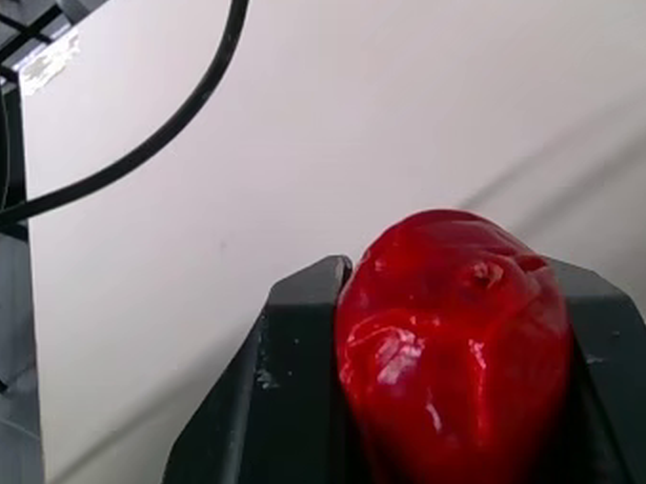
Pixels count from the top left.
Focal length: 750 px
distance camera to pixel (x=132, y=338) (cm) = 33.3
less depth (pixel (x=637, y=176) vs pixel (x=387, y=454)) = pixel (x=387, y=454)
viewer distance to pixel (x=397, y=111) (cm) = 32.6
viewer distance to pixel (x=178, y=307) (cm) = 32.7
